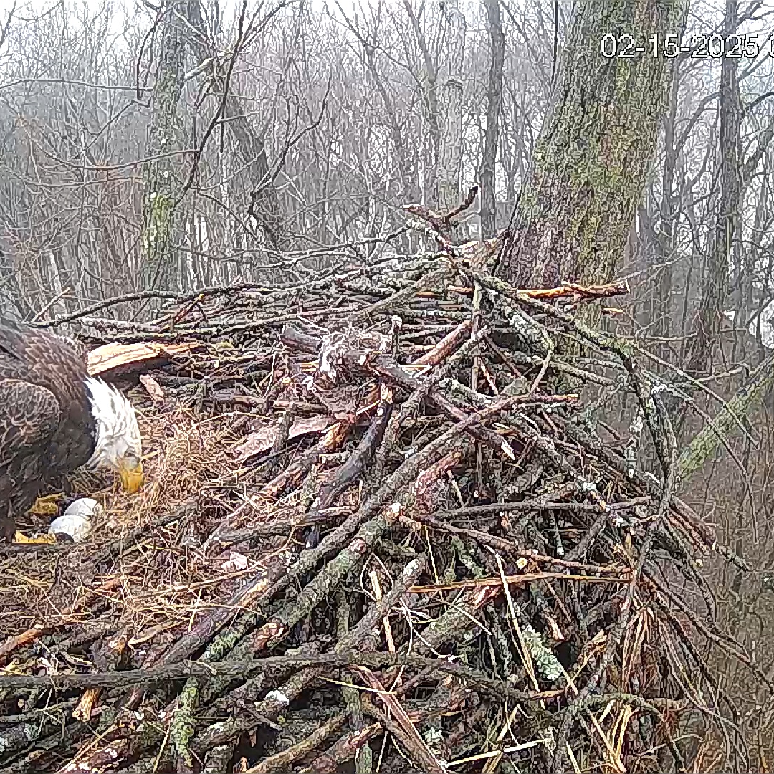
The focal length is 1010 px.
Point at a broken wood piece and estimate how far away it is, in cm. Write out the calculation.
Pixel: (131, 354)
Edges: (87, 361), (195, 345)
Span in pixels = √((195 − 87)² + (361 − 345)²) = 109 px
Physical span ≈ 25.8 cm
Depth = focal length × physical span / span in pixels = 1010 × 25.8 / 109 = 239.1 cm
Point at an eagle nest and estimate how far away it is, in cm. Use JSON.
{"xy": [265, 557], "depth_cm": 172.8}
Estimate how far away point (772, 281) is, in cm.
287.9
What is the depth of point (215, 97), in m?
2.74
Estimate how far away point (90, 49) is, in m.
2.37
